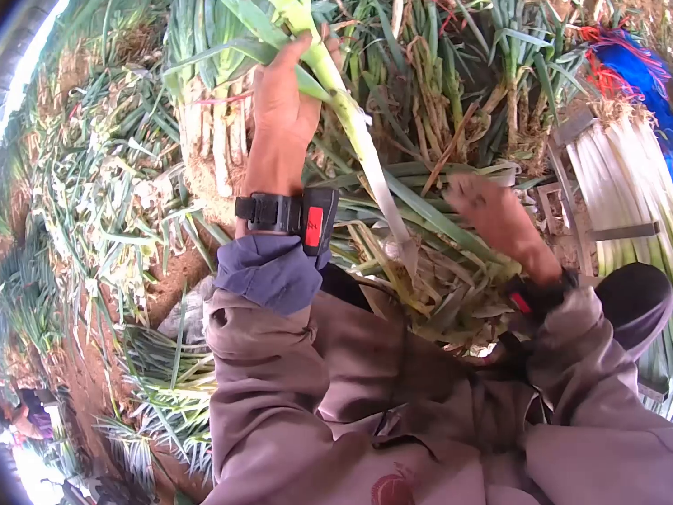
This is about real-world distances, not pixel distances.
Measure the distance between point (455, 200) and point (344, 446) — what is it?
0.327 m

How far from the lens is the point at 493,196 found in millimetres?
297

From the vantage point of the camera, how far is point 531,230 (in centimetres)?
28.0

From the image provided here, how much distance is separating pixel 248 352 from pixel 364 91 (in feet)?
2.727

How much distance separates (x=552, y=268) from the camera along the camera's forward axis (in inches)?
10.14

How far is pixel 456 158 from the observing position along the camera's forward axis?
691 mm

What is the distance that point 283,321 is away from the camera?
26.2 cm

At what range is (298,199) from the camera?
27.1cm

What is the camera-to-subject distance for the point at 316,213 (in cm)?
26.9

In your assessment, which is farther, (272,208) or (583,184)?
(583,184)

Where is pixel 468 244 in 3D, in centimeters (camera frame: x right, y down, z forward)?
(27.1, -1.7, 53.0)

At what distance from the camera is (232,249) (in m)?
0.255

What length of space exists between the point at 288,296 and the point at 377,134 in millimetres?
615

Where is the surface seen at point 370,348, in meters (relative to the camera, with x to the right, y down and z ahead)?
(0.042, 0.126, 0.348)

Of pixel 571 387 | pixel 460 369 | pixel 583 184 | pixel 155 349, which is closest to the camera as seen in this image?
pixel 571 387

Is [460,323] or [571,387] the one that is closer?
[571,387]

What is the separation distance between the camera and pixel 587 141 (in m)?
0.399

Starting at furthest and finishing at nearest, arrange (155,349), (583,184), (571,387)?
(155,349) → (583,184) → (571,387)

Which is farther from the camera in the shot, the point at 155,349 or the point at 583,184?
the point at 155,349

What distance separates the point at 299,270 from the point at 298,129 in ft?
0.461

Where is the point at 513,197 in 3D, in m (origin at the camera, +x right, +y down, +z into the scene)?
(0.218, -0.068, 0.289)

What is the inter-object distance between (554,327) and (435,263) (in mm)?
309

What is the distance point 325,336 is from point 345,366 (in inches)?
2.17
